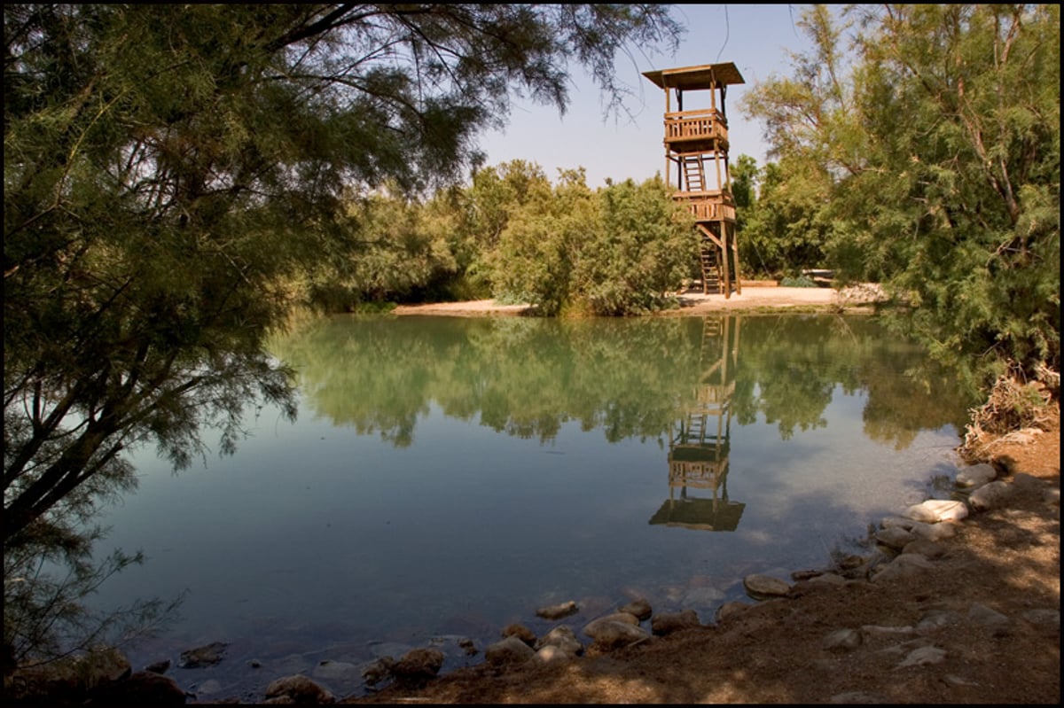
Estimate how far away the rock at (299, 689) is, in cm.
418.4
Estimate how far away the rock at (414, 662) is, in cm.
448.4
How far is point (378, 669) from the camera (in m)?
4.502
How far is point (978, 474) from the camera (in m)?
7.703
